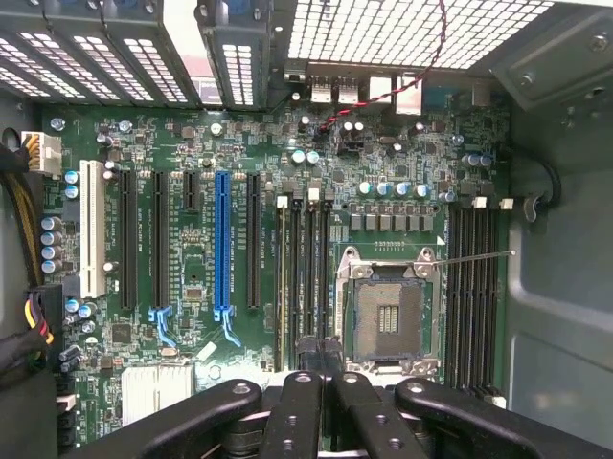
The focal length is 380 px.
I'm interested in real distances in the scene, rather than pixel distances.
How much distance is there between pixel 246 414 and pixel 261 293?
167mm

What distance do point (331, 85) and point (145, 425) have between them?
0.732 ft

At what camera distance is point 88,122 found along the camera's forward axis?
0.799 feet

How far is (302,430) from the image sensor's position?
79 millimetres

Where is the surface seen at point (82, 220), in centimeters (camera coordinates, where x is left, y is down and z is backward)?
(13.7, -0.9, -23.1)

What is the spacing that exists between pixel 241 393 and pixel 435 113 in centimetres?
24.2

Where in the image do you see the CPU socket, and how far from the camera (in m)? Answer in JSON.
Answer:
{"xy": [388, 316], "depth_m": 0.269}

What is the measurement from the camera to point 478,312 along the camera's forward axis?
273 millimetres

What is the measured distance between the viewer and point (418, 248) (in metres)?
0.271

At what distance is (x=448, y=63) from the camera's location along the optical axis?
226 mm

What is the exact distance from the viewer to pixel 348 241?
26.5 cm

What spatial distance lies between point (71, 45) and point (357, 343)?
235 millimetres

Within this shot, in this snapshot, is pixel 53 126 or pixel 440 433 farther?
pixel 53 126

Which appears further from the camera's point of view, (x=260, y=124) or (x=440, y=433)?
(x=260, y=124)

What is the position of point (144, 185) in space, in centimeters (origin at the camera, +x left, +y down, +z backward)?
(10.7, -3.2, -24.9)

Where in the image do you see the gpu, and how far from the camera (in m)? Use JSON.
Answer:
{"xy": [300, 273], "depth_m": 0.261}

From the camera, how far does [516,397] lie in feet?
0.890

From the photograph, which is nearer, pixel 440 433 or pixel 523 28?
pixel 440 433

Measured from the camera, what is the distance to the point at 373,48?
0.676ft
